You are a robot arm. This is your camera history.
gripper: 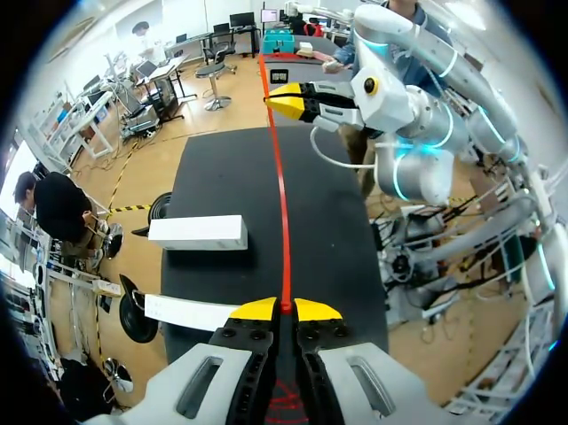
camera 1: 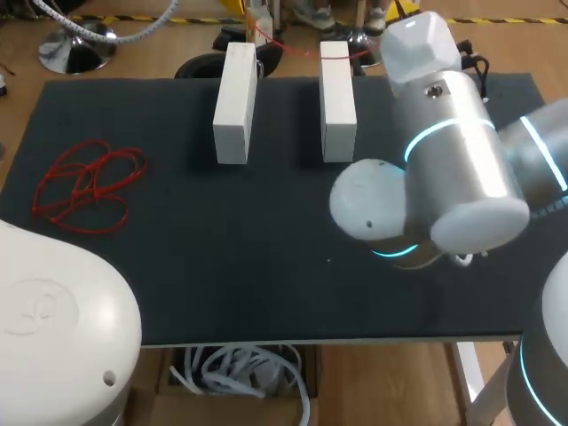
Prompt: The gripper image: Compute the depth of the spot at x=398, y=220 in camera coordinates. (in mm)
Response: 1124 mm

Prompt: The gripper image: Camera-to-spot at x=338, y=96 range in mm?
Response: 216 mm

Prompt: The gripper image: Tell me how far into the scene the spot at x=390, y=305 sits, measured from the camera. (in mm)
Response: 1085 mm

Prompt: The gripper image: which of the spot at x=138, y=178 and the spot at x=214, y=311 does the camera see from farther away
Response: the spot at x=138, y=178

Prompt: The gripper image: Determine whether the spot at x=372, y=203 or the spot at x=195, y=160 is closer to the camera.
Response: the spot at x=195, y=160

